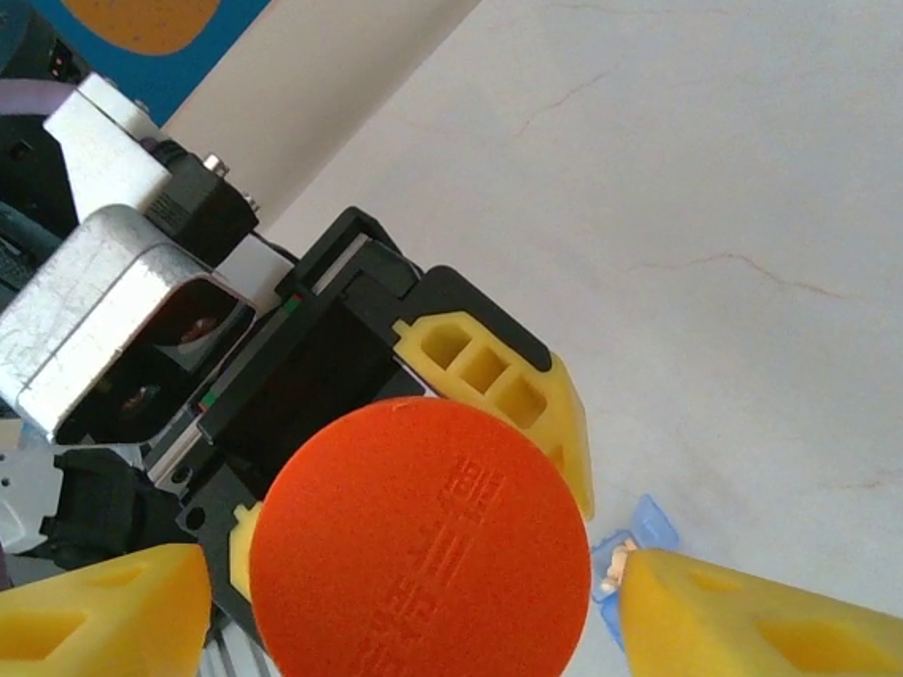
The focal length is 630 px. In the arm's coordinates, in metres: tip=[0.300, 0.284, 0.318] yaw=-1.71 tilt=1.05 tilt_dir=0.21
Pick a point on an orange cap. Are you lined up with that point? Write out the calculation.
Orange cap: at (420, 576)
Spot straight below the gripper: (414, 576)
Error right in the image ~ 0.005 m
Error up in the image ~ -0.001 m
Image right, in the arm's axes = (cos(yaw), sin(yaw)) = (cos(-1.71), sin(-1.71)) = (-0.139, -0.990)
Image up, in the arm's axes = (-sin(yaw), cos(yaw)) = (0.990, -0.139)
Move = error right * image right + error up * image up = 0.005 * (-0.139, -0.990) + (-0.001) * (0.990, -0.139) = (-0.002, -0.005) m
Goal = tip + move = (0.300, 0.284) + (-0.002, -0.005) = (0.298, 0.279) m
Distance to move = sqrt((-0.002)**2 + (-0.005)**2) = 0.005 m
Lined up (within 0.02 m)? 0.005 < 0.02, so yes
